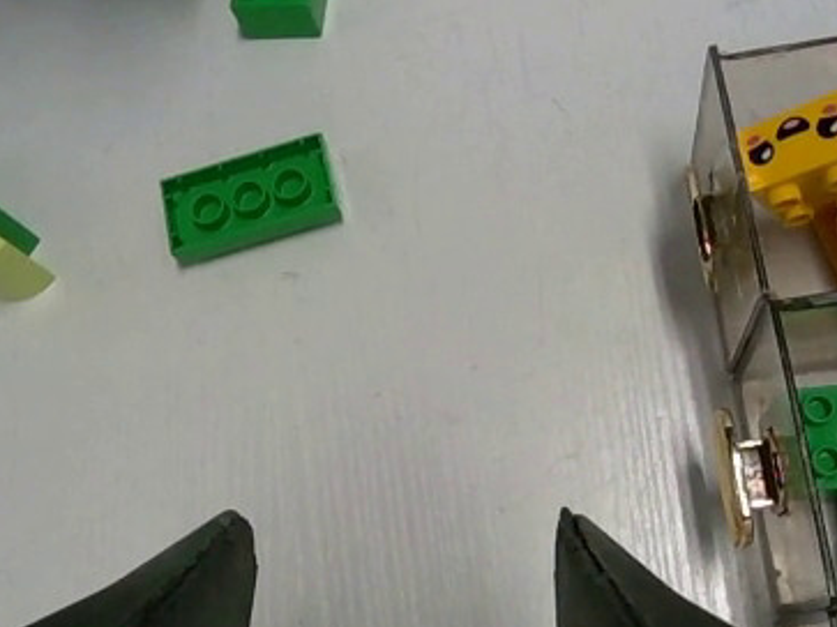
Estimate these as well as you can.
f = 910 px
### If the camera panned right, would the bright green plastic brick seen at x=273, y=192's distance from the centre of the view grow?
[A] yes [B] no
[A] yes

### Gust hitting the bright green plastic brick seen at x=273, y=192 on its outward-facing side: would it move left or right in the photo?
[A] left [B] right
[B] right

